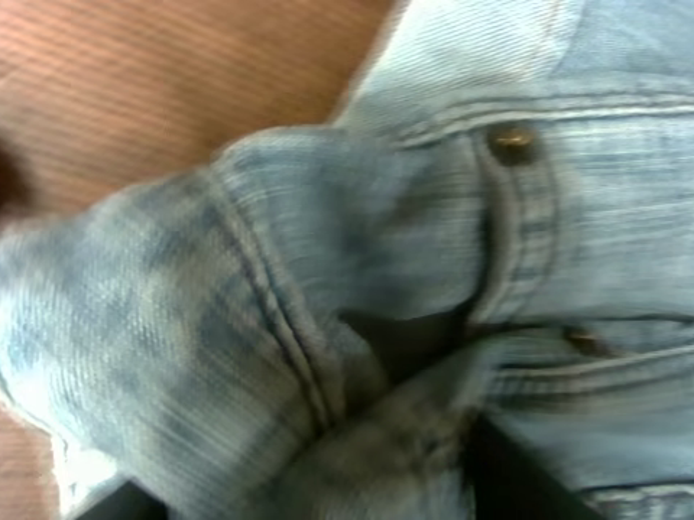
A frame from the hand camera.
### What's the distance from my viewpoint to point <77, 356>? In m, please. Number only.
0.063

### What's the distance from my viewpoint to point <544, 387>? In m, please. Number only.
0.100

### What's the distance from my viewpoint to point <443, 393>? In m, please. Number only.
0.083

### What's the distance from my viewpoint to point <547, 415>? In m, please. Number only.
0.101

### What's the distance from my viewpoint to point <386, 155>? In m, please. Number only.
0.084

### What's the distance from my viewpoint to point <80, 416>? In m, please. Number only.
0.064

